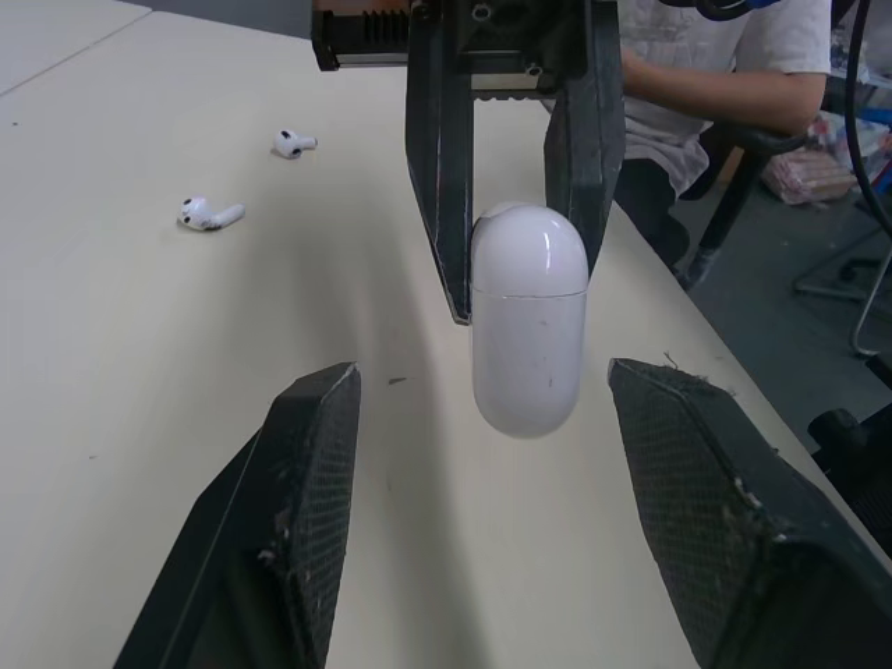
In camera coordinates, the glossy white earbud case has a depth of 4 in.
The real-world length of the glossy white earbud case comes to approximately 2 in.
